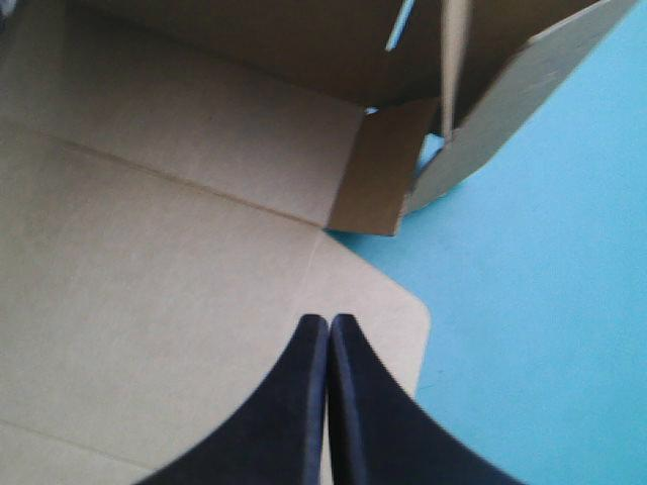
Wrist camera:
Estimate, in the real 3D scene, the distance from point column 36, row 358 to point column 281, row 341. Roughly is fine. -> 16 centimeters
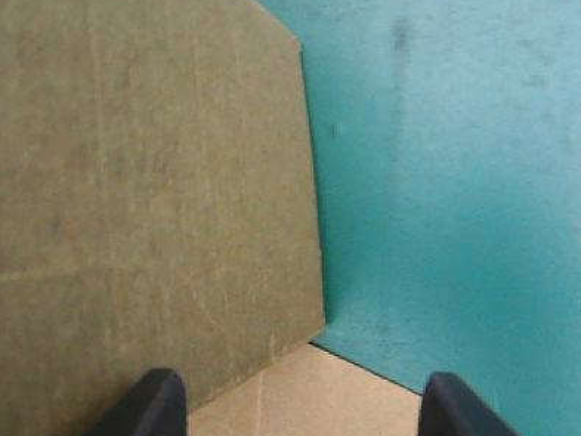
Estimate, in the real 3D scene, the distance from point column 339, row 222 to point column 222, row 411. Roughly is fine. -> 8 centimeters
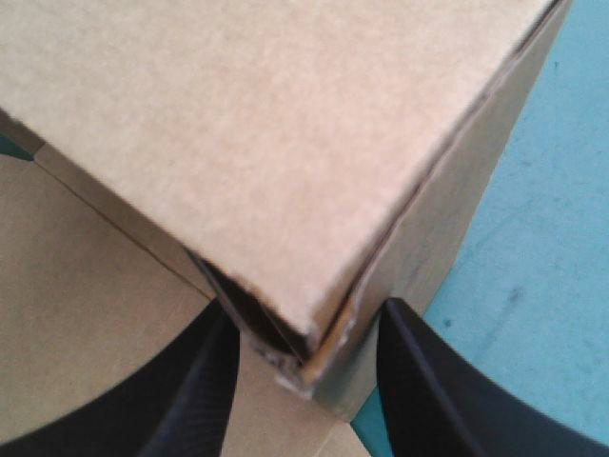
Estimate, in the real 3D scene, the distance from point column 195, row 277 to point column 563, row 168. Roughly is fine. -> 22 centimeters
